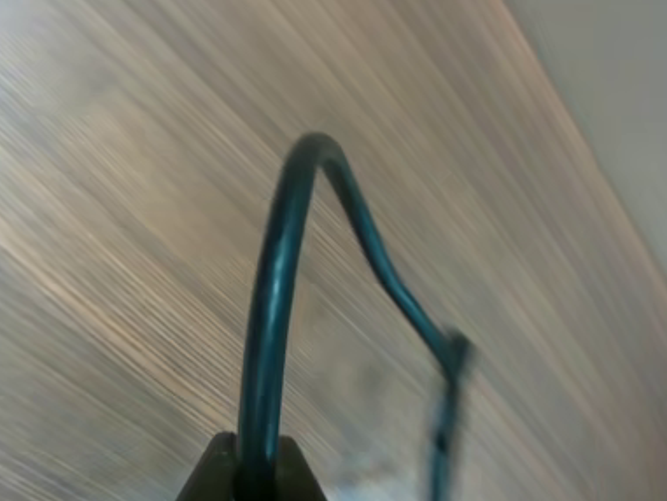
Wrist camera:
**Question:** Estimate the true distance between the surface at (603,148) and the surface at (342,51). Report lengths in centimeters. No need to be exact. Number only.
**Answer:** 28

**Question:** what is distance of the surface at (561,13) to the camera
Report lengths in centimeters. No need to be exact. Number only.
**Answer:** 45

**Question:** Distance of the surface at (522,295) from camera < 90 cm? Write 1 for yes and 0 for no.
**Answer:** 1

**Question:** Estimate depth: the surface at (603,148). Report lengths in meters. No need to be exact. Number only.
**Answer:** 0.52

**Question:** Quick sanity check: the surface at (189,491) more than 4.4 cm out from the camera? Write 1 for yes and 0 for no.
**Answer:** 1

